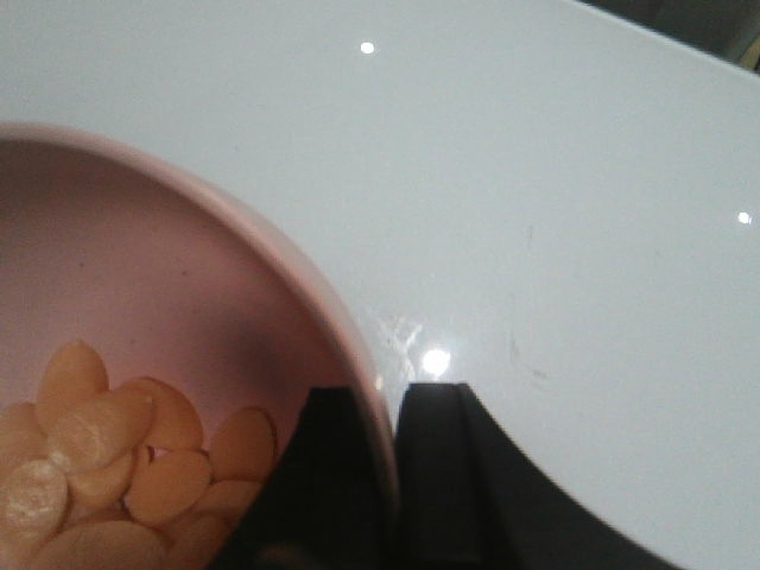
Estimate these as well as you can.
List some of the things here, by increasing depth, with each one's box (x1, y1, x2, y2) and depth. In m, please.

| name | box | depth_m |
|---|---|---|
| orange oval piece | [0, 460, 68, 564] | 0.148 |
| orange oval piece | [164, 515, 230, 570] | 0.149 |
| orange oval piece | [159, 509, 203, 543] | 0.151 |
| orange oval piece | [48, 390, 154, 474] | 0.152 |
| orange oval piece | [192, 481, 261, 526] | 0.152 |
| orange oval piece | [62, 502, 129, 530] | 0.153 |
| orange oval piece | [68, 451, 137, 509] | 0.153 |
| orange oval piece | [126, 450, 211, 527] | 0.155 |
| orange oval piece | [209, 407, 276, 481] | 0.156 |
| orange oval piece | [36, 340, 108, 432] | 0.158 |
| orange oval piece | [121, 376, 203, 450] | 0.158 |

